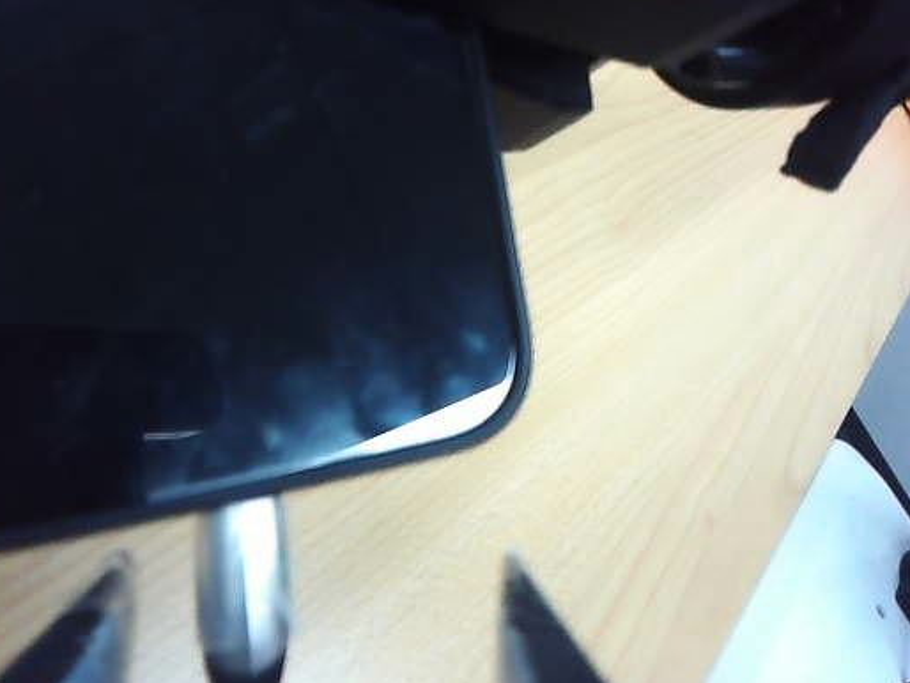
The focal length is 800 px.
What's the distance to the charging port at (223, 492) from the camera position? about 3.6 inches
Sideways, where's the charging port at (223, 492) compared to the fingertips? left by 0.4 inches
Fingertips: closer than 0.86 inches to the phone at (163, 179)? no
Distance, please: fingertips to the plug at (246, 588). about 0.3 inches
